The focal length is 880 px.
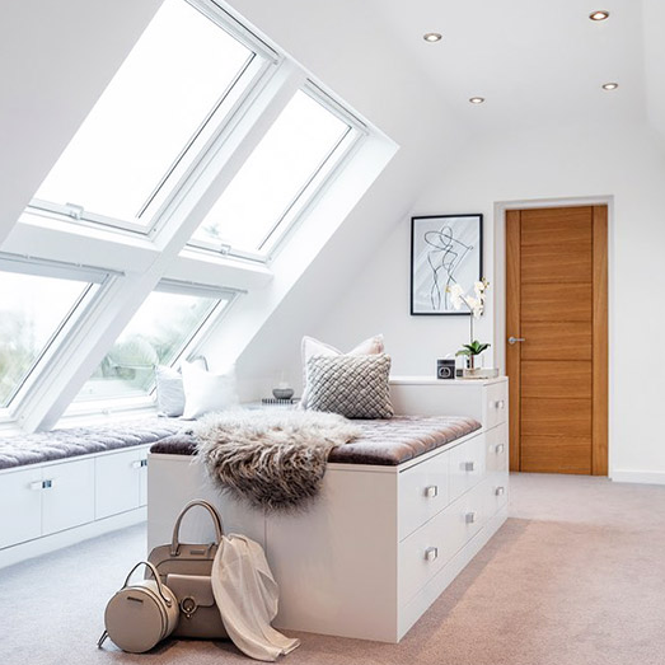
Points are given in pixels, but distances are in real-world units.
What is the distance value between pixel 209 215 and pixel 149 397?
1284mm

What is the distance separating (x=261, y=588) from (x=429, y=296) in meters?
3.97

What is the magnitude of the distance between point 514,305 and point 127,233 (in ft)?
10.5

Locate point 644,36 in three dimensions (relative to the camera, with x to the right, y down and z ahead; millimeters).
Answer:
(1504, -1433, 4299)

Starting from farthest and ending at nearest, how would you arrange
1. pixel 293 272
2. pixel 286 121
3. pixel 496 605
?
pixel 293 272 > pixel 286 121 > pixel 496 605

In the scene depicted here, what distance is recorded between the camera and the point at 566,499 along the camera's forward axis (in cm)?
525

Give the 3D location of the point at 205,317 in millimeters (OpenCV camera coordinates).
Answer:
(-808, -97, 5572)

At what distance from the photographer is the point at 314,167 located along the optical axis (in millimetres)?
5283

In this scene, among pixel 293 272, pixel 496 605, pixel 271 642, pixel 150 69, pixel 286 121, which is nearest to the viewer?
pixel 271 642

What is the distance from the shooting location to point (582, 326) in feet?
20.5

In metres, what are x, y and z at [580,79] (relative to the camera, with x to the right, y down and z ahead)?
(1.44, -1.47, 5.17)

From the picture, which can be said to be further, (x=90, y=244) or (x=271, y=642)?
(x=90, y=244)

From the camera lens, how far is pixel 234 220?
5072 mm

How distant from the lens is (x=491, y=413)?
4325 mm

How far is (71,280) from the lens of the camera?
4.11 meters

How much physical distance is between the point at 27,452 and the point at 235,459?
1.31m

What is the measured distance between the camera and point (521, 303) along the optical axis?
637 centimetres

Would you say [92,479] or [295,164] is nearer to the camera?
[92,479]

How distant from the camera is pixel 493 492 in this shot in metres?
4.29

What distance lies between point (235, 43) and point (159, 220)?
927 mm

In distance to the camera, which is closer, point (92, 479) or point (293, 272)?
point (92, 479)

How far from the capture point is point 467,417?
13.3ft

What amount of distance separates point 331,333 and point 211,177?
270cm
